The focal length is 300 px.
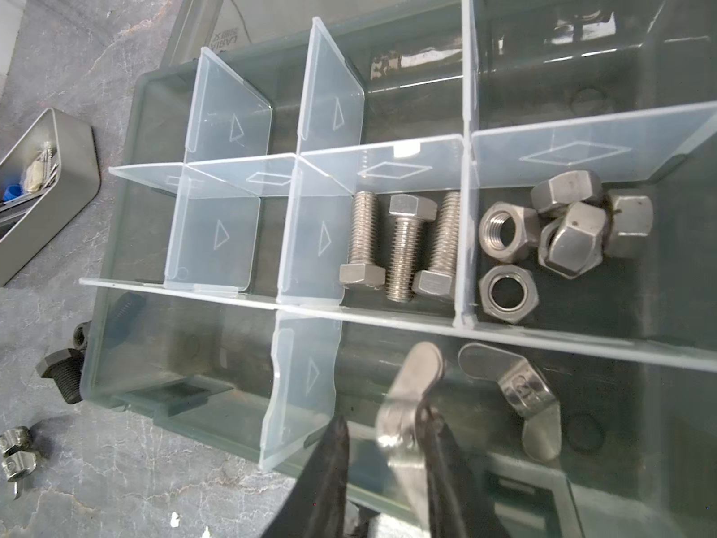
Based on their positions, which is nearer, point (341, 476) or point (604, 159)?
point (341, 476)

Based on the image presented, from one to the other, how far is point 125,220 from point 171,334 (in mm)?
81

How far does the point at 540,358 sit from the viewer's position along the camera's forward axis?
13.3 centimetres

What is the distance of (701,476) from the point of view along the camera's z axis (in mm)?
86

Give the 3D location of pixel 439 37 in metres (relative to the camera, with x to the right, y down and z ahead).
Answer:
(0.040, -0.105, 0.141)

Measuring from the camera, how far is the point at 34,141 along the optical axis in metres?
0.343

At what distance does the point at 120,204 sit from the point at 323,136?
14.9 cm

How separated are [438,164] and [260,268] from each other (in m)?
0.137

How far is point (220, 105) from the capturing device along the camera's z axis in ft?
0.594

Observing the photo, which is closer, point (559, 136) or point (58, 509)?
point (559, 136)

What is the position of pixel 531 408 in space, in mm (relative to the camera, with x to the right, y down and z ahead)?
(71, 53, 121)

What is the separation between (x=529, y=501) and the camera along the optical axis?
0.357 ft

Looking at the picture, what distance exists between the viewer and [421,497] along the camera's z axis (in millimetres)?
84

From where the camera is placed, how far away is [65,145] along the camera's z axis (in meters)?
0.301

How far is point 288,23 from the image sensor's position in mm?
226

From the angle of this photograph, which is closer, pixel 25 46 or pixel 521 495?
pixel 521 495

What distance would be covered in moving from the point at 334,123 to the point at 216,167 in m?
0.064

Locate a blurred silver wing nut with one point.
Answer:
(408,396)
